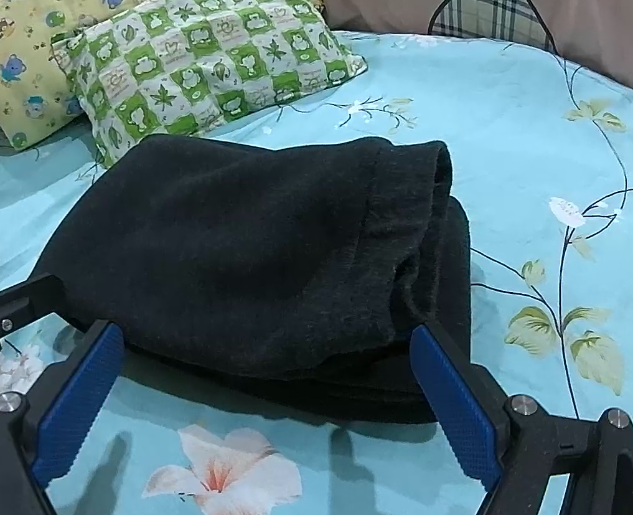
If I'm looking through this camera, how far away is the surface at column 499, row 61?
Estimated at 14.1 in.
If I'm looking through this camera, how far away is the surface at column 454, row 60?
Estimated at 15.2 in.
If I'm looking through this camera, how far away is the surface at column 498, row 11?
Estimated at 14.2 in.
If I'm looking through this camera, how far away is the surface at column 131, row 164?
Estimated at 9.2 in.
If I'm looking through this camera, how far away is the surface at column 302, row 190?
Estimated at 6.9 in.
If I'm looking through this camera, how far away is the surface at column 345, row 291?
Estimated at 5.8 in.
